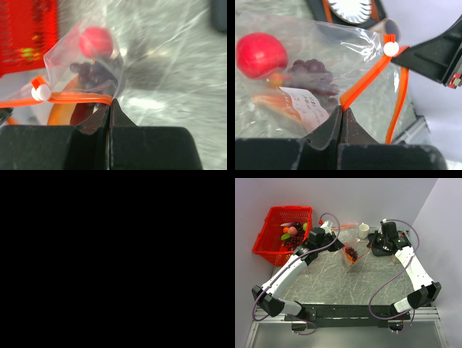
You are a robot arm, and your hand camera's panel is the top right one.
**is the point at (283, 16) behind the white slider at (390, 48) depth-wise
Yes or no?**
yes

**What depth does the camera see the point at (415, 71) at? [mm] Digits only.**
248

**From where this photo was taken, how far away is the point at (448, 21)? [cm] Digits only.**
60.1

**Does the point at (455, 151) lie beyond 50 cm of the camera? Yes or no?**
yes

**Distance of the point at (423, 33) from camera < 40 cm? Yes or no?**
no

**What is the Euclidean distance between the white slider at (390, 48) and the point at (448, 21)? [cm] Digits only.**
49.2

